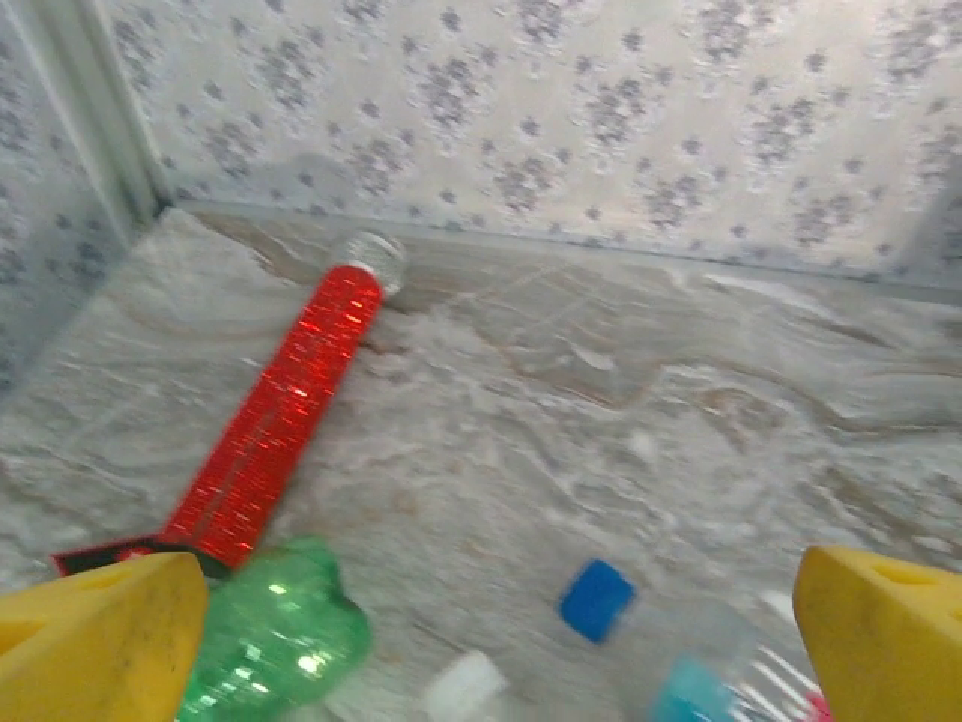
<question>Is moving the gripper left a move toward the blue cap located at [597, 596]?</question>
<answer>no</answer>
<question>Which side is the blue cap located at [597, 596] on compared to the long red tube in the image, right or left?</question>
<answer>right</answer>
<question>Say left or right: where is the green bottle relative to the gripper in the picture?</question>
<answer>left</answer>
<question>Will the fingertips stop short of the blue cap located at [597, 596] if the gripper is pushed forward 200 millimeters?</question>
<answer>no</answer>
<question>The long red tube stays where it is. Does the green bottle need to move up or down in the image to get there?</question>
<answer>up</answer>
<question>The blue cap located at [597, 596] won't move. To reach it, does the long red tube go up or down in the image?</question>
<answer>down</answer>
